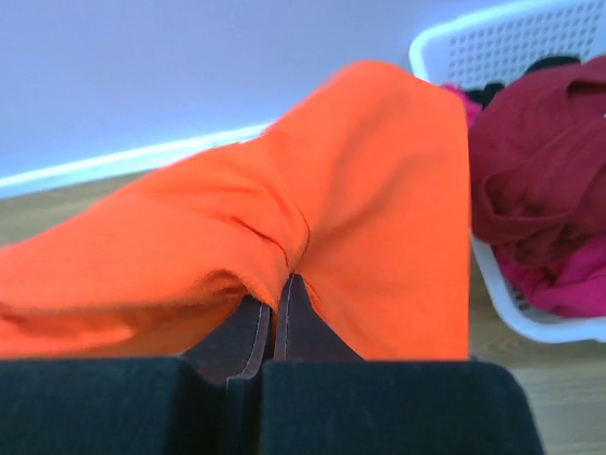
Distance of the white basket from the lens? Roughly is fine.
~0.47 m.
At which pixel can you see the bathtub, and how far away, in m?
No bathtub in view, so I can't say.
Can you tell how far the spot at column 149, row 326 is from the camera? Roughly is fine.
~0.13 m.
